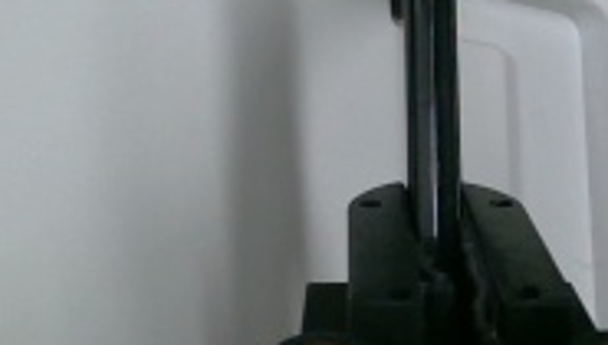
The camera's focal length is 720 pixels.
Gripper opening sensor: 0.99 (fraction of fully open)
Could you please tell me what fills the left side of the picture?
A plain, pale grey-white surface
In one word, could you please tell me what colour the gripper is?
Black
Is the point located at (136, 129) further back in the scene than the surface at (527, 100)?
No.
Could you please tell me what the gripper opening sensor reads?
0.99 of fully open
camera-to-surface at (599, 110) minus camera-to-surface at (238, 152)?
About 5.0 cm.
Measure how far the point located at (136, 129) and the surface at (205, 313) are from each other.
About 4.8 cm.
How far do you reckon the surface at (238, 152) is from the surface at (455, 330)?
About 11.2 cm.
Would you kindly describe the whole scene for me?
A black gripper reaches in from the bottom right, with dark, narrow upright bars running up from between its two angled parts. Behind it is a pale grey-white surface with a soft vertical shadow, and a raised, rounded edge shows on the right. The image is rather blurry.
